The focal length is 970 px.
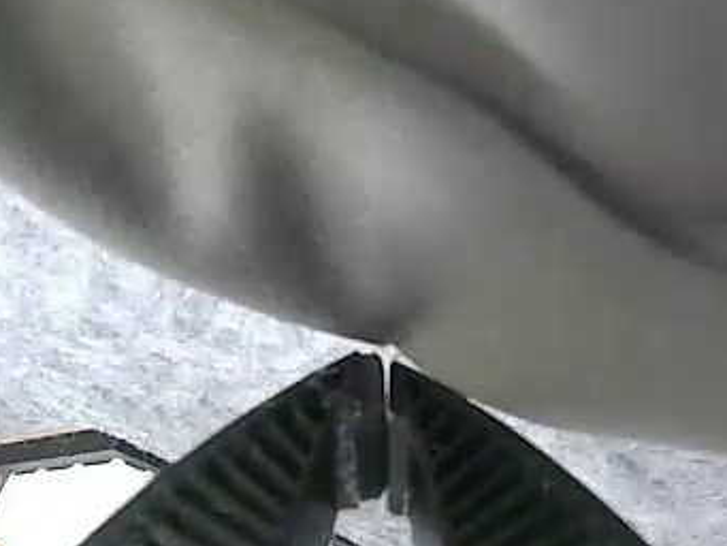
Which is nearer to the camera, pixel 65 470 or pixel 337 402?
pixel 337 402

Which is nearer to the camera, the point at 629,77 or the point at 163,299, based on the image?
the point at 629,77

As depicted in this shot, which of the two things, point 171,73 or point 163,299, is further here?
point 163,299

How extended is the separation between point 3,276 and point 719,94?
13.4 centimetres

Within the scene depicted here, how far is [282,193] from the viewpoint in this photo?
4.93 inches

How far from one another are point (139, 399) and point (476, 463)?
11.9cm

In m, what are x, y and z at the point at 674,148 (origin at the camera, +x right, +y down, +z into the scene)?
(0.039, -0.015, 0.118)

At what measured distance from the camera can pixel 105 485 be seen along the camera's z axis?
9.58 inches

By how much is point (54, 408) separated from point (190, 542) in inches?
5.61

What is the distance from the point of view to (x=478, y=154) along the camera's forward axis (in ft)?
0.382

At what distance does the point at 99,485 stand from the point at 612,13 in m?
0.186

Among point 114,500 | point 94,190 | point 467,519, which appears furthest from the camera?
point 114,500

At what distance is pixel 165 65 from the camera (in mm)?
119

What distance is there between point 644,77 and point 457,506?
53mm

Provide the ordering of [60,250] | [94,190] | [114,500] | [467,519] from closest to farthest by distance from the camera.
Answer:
[467,519] → [94,190] → [60,250] → [114,500]

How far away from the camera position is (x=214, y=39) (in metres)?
0.116

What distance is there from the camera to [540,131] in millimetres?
116

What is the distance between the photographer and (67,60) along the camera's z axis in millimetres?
122

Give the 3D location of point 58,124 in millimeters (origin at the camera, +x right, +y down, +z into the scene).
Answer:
(-39, -19, 127)

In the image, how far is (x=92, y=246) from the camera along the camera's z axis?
168 mm

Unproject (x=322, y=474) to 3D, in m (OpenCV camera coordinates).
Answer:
(-0.005, 0.024, 0.116)

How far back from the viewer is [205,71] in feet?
0.387

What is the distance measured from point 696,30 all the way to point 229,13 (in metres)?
0.053
